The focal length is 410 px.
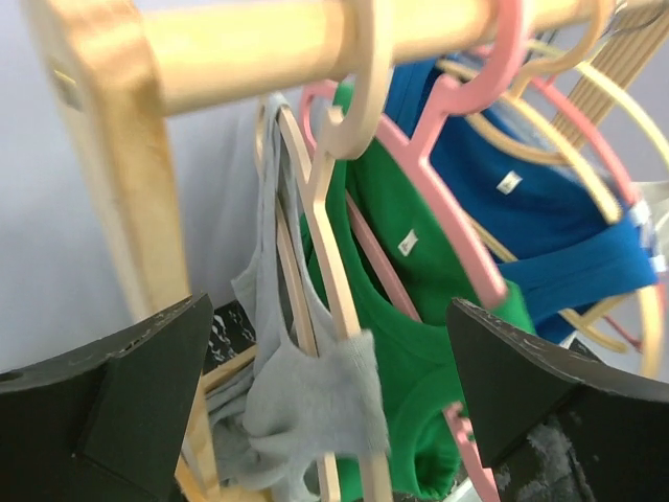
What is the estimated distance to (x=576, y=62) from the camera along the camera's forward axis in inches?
10.41

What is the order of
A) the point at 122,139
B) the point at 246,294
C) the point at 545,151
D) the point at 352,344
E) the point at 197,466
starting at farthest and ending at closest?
1. the point at 246,294
2. the point at 197,466
3. the point at 545,151
4. the point at 352,344
5. the point at 122,139

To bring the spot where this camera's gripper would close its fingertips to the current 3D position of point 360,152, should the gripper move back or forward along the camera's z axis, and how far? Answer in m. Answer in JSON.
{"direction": "forward", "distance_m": 0.019}

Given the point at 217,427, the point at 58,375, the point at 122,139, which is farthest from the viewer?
the point at 217,427

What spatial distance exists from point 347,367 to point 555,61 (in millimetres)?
249

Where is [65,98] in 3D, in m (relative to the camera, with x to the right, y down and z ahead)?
(-0.075, -0.043, 0.111)

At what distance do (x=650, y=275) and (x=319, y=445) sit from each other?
0.794 feet

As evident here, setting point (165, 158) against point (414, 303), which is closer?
point (165, 158)

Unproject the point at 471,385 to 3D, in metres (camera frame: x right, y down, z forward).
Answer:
(0.043, 0.041, 0.127)

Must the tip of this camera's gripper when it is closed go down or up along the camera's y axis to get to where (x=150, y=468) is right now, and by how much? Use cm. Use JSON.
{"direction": "down", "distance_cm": 3.3}

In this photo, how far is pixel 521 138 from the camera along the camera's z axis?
0.317 metres

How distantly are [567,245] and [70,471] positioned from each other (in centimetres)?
33.5

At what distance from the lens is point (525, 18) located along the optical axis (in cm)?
18.3

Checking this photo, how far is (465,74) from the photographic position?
32.9 centimetres

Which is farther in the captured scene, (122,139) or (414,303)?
(414,303)

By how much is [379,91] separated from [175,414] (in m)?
0.123

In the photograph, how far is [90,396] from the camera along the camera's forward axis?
2.95 inches

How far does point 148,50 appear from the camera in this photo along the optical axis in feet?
0.328

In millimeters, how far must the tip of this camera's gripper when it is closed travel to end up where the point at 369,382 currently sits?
49

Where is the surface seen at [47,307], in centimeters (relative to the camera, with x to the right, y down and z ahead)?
(-33.3, 6.1, 46.5)

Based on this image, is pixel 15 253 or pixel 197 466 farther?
pixel 15 253

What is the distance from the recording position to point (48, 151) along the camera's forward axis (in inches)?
13.66

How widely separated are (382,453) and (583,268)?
0.204 meters

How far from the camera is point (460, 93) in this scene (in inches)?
9.06

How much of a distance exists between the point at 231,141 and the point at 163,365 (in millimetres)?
402

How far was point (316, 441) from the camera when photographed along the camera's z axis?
0.795 feet

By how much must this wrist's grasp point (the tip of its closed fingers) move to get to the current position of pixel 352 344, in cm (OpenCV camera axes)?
(0.9, 2.0, 3.1)
